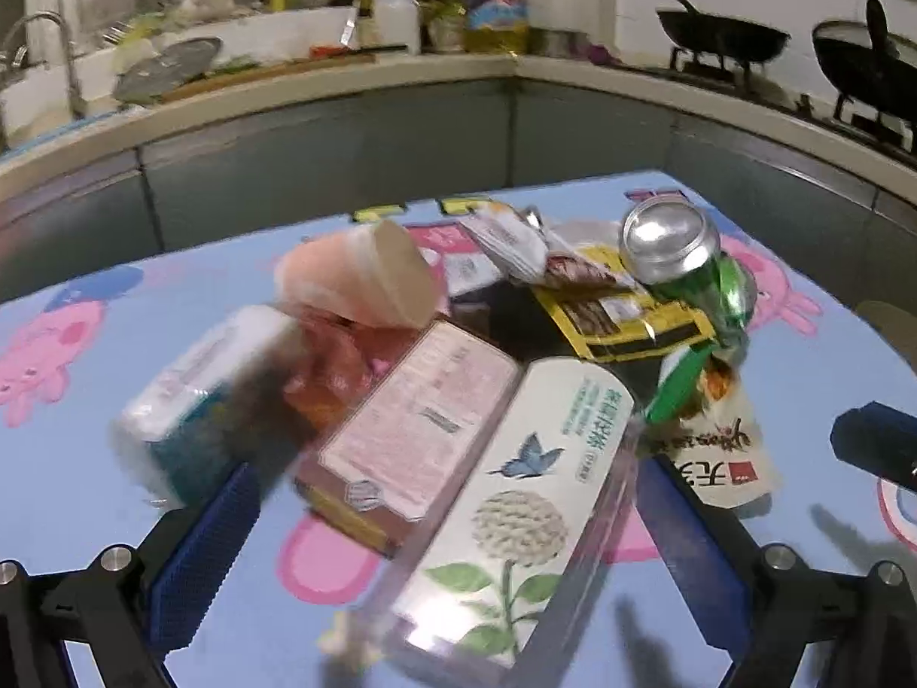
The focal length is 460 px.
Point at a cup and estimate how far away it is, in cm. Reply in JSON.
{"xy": [367, 274], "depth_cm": 22.7}
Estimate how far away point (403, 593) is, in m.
0.110
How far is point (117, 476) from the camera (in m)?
0.201
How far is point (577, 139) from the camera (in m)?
0.848
